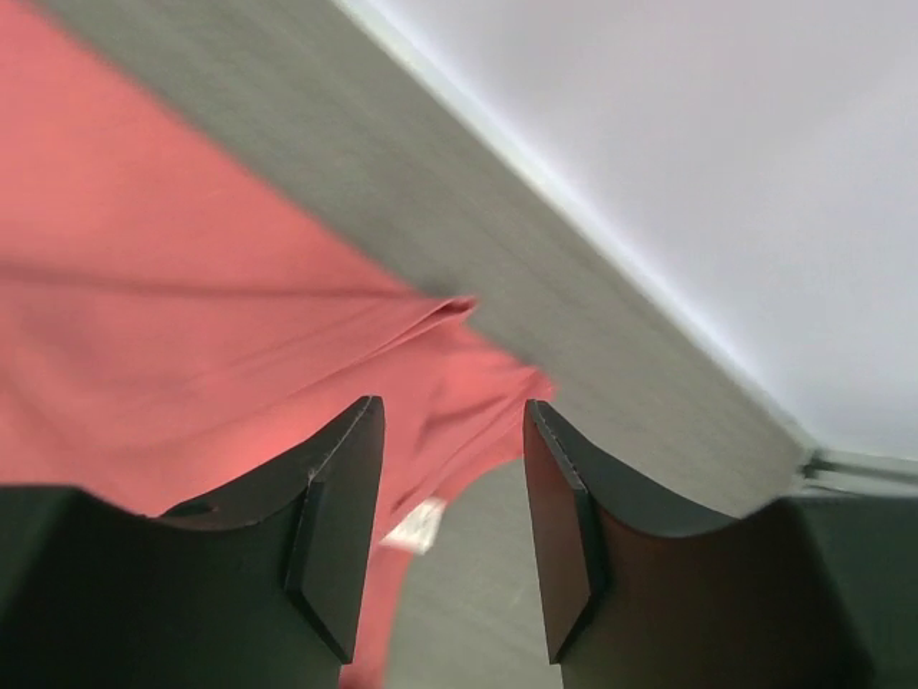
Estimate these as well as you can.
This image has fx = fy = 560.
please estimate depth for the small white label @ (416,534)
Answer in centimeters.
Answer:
Approx. 30 centimeters.
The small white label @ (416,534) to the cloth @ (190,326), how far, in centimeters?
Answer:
Approx. 15 centimeters.
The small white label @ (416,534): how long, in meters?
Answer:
Approx. 0.03 meters.
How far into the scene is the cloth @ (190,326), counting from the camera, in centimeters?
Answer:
Approx. 25 centimeters.
